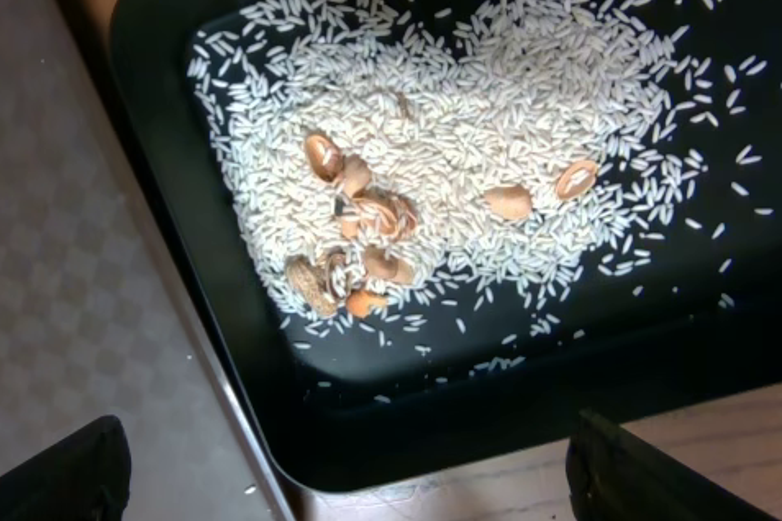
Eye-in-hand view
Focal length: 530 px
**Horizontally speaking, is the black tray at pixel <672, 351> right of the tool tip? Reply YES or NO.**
YES

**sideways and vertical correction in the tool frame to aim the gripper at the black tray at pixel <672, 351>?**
13.1cm to the right, then 4.5cm down

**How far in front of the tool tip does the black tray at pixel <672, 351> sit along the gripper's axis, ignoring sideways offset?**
10.4cm

